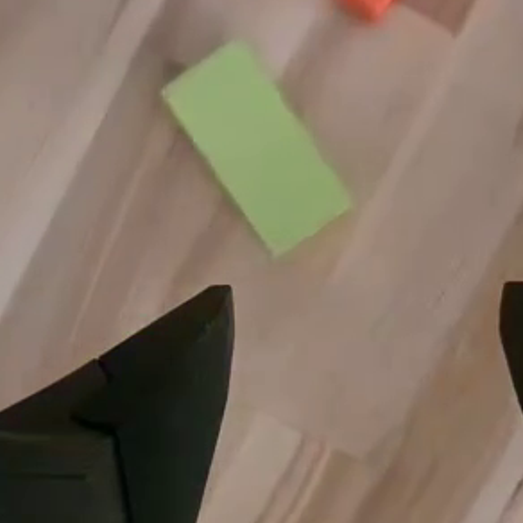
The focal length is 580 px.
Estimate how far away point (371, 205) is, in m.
0.188
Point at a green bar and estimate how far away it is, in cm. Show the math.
Position in the image: (258, 147)
Endpoints: (199, 63), (316, 232)
Apparent span = √((316 - 199)² + (232 - 63)²) = 206 px
Physical span ≈ 6.1 cm
Distance from the camera = focal length · physical span / apparent span = 580 · 6.1 / 206 = 17.2 cm
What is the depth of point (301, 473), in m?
0.191
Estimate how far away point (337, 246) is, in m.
0.188
